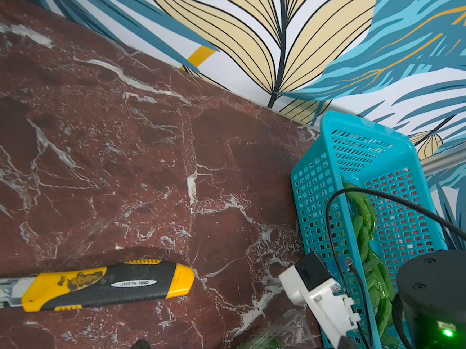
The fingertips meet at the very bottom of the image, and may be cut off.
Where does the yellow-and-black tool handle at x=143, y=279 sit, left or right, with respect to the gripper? left
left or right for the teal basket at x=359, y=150 right
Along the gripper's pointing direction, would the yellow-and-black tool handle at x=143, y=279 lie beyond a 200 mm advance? no
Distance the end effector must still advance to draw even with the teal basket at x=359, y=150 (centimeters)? 34.9 cm
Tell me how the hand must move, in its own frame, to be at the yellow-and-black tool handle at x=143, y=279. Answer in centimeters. 9.2 cm to the left / 6.8 cm down / 11.2 cm forward
